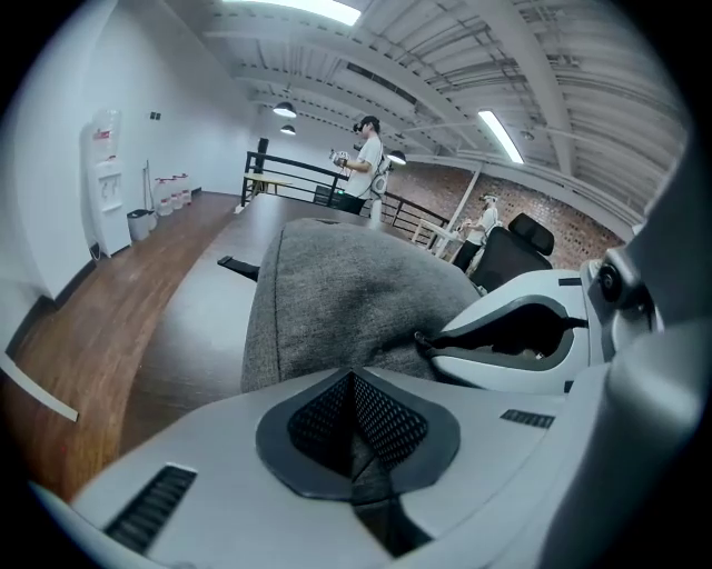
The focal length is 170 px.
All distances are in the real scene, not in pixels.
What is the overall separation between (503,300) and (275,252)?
0.199 metres

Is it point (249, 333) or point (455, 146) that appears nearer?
point (249, 333)

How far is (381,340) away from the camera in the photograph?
0.113m

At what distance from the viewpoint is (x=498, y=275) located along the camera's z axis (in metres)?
0.890

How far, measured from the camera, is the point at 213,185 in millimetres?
2694

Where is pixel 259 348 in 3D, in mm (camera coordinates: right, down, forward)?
(-57, 43, 92)

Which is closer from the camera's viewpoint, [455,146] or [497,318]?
[497,318]

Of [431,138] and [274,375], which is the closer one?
[274,375]

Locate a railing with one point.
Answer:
(316,172)

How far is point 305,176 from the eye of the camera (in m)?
3.423

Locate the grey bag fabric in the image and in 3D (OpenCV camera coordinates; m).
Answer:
(357, 288), at (0.005, 0.007, 0.132)

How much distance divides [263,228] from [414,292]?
428mm

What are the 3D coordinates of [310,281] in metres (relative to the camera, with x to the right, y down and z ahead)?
(-0.032, 0.002, 0.130)

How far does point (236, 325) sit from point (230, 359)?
45 mm

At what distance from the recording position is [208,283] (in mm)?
205

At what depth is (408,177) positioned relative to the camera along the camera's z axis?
14.876ft

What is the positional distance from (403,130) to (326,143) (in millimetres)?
2079

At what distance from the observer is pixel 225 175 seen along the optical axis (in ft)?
9.358

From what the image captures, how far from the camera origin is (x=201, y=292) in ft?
0.619
